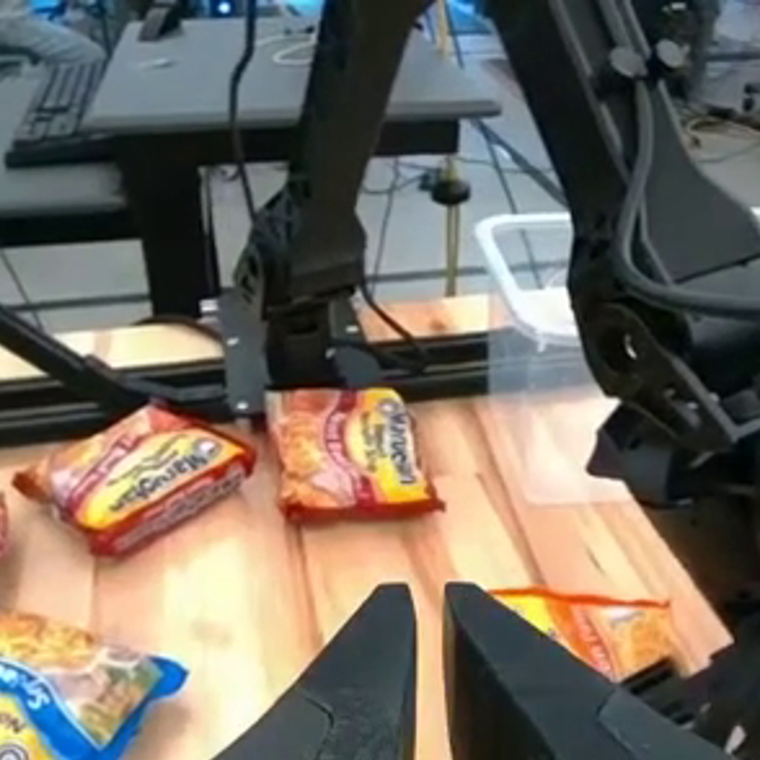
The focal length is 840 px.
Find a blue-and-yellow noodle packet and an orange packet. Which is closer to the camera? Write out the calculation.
Blue-and-yellow noodle packet: at (9, 714), depth ≈ 40.8 cm
Orange packet: at (342, 430), depth ≈ 61.4 cm
Comparison: 40.8 < 61.4
Closer to the camera: blue-and-yellow noodle packet
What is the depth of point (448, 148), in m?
0.983
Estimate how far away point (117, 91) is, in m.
0.971
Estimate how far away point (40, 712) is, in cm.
41.1
